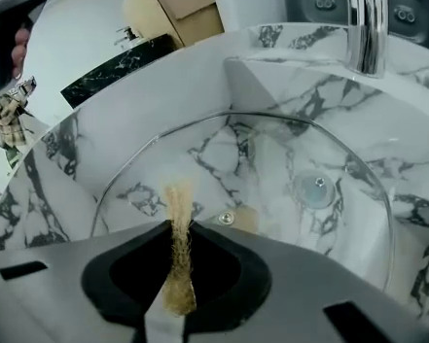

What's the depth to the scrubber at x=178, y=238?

10.1 cm

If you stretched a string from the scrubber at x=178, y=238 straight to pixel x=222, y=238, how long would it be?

3.5 cm

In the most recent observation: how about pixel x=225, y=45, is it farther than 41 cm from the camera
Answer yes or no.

No

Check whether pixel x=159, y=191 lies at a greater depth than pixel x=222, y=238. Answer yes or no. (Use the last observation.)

Yes

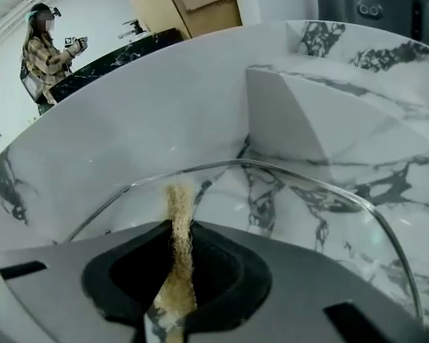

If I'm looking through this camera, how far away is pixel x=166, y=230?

8.9 cm

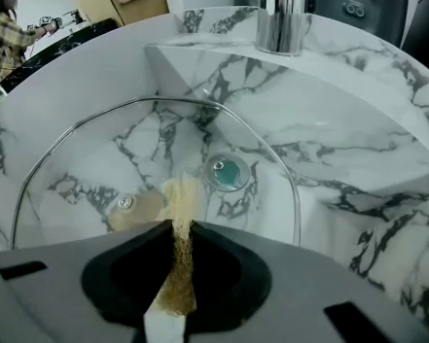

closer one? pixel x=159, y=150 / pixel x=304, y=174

Pixel x=304, y=174

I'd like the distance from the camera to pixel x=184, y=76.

17.4 cm

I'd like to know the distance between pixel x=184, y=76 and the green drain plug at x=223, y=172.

14.4 cm

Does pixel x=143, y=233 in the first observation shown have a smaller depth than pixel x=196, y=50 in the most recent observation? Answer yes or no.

Yes

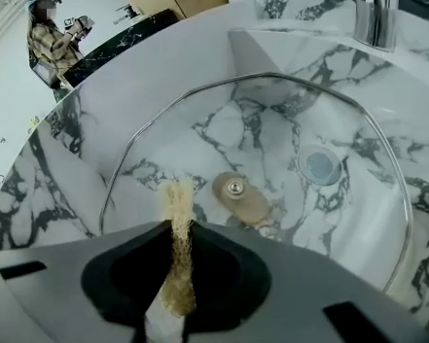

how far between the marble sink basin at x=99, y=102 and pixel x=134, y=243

18.3 cm

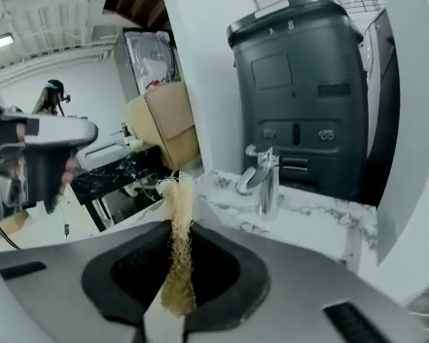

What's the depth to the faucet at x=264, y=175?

28.9 cm

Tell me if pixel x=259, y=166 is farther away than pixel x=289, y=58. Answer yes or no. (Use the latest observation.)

No

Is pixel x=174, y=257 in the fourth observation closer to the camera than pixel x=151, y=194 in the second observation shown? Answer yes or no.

Yes

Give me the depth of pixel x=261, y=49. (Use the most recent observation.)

46.7 cm

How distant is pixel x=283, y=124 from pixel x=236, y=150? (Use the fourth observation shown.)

9.0 cm

